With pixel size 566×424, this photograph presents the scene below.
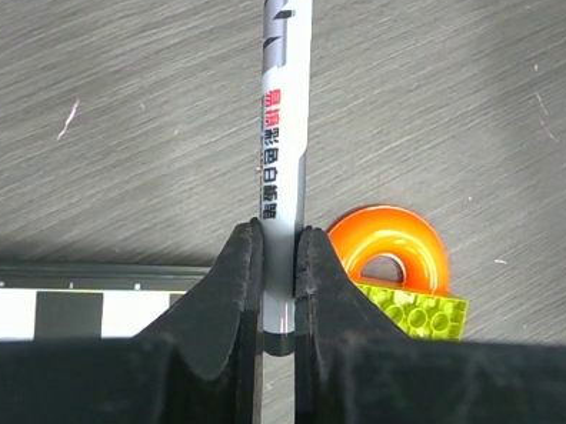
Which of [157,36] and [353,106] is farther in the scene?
[353,106]

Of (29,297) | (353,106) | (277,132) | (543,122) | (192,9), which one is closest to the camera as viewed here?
(277,132)

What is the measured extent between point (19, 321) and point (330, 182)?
19.7 centimetres

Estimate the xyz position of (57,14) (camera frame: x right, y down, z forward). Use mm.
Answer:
(-127, -112, 341)

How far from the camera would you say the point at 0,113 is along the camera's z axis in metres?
0.340

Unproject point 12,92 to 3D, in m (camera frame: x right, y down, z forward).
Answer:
(-0.151, -0.067, 0.340)

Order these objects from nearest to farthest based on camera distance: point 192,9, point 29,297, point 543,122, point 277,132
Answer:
point 277,132 → point 29,297 → point 192,9 → point 543,122

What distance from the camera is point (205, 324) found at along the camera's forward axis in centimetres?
8.7

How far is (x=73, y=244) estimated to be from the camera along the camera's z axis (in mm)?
357

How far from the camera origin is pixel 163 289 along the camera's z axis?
354mm

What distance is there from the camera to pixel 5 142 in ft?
1.122

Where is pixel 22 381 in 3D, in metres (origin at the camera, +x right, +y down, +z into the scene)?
(-0.014, 0.009, 0.034)

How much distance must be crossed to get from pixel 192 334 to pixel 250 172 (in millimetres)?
298

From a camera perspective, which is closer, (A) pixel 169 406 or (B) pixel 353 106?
(A) pixel 169 406

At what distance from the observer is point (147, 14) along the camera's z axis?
0.353m

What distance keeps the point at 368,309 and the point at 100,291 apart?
0.278m

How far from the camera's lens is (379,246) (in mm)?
391

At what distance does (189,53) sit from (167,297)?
143 mm

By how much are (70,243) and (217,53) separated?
0.460ft

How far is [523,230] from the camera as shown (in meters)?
0.432

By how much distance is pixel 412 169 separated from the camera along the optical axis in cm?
40.6

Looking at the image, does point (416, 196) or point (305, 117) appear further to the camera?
point (416, 196)
